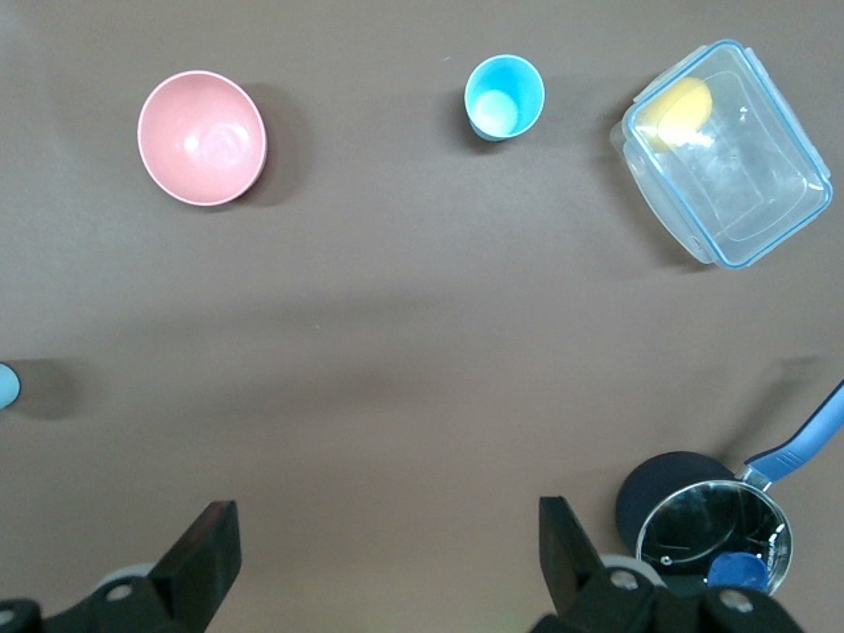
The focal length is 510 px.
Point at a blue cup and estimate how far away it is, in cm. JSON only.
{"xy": [505, 89], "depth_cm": 55.0}
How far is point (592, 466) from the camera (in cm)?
63.5
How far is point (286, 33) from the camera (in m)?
0.56
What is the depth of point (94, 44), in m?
0.56
